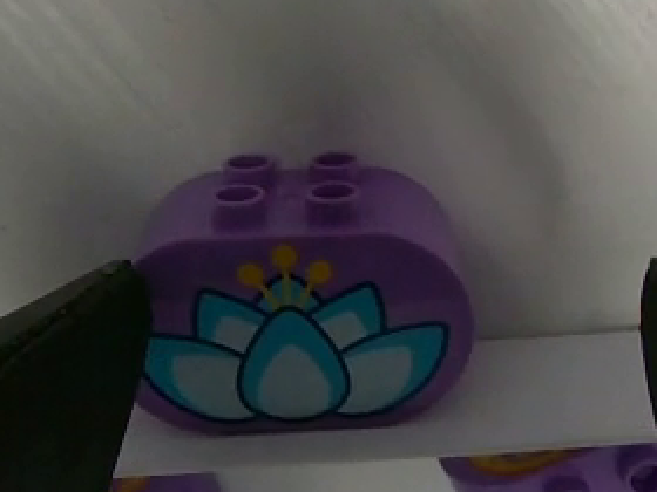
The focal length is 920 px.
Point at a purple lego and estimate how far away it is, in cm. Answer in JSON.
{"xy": [308, 301], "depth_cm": 15.4}
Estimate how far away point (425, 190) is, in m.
0.180
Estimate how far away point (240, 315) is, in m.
0.154
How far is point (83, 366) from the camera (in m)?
0.122
